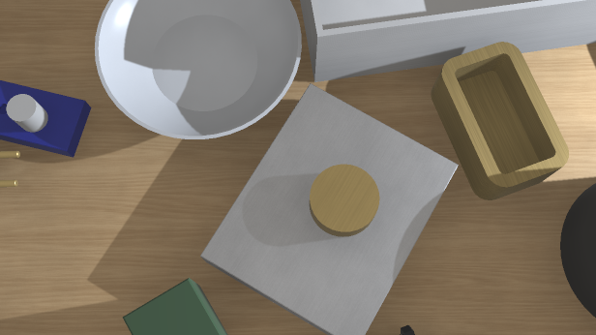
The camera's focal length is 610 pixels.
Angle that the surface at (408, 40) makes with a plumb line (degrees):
0
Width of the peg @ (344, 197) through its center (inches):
1.6
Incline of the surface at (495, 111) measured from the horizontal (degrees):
0
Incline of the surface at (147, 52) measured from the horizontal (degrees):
34
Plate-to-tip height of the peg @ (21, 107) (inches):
0.7
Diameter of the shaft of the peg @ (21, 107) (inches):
0.7
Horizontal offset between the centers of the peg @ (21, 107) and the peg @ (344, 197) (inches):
8.0
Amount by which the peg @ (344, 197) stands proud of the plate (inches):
0.6
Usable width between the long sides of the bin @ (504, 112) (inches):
1.5
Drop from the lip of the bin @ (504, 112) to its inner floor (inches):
0.9
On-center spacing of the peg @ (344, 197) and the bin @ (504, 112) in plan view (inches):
4.5
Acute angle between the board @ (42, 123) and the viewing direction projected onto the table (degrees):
76
